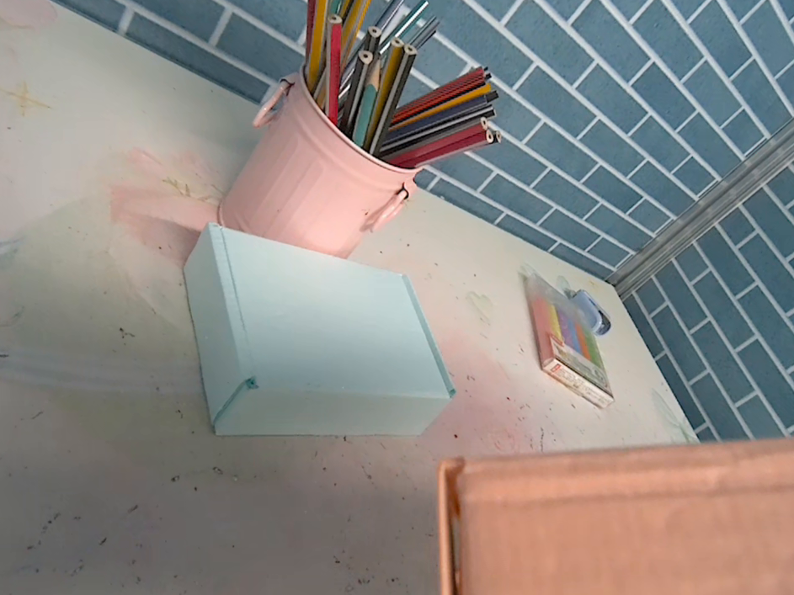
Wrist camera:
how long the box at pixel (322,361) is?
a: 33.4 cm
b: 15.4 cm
b
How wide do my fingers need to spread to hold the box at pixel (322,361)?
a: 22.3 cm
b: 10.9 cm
b
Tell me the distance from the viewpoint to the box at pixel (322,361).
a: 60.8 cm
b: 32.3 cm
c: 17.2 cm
b
